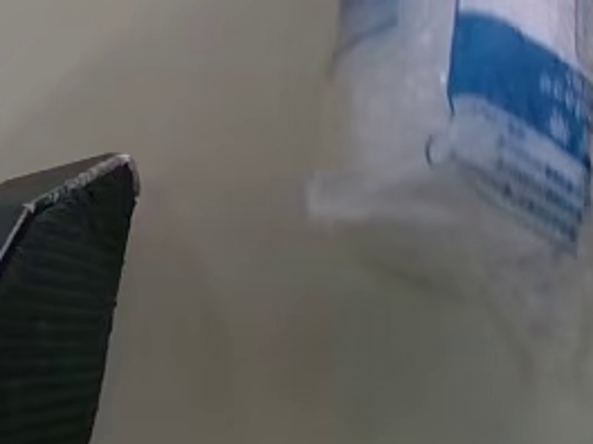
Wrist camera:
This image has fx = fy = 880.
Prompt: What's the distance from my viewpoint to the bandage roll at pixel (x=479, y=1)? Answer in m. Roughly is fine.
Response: Maybe 0.09 m.

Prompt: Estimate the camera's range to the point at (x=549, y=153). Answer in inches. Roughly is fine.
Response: Approximately 3 in.

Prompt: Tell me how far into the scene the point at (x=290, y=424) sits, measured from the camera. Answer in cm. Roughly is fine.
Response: Roughly 10 cm.

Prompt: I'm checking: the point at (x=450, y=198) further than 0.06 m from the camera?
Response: yes

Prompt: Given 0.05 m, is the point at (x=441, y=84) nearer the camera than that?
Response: no

